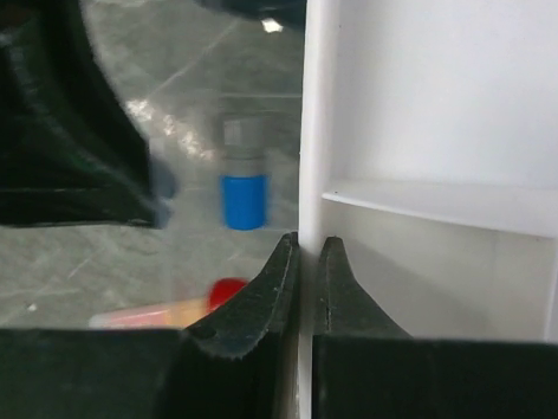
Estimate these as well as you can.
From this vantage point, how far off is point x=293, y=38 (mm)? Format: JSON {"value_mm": 334}
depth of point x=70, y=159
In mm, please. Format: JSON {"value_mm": 210}
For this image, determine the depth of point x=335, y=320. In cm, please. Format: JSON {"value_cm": 8.2}
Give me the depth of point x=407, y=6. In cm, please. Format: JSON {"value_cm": 15.6}
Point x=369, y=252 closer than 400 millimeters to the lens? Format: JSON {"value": true}
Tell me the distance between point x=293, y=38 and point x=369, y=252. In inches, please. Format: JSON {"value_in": 8.6}
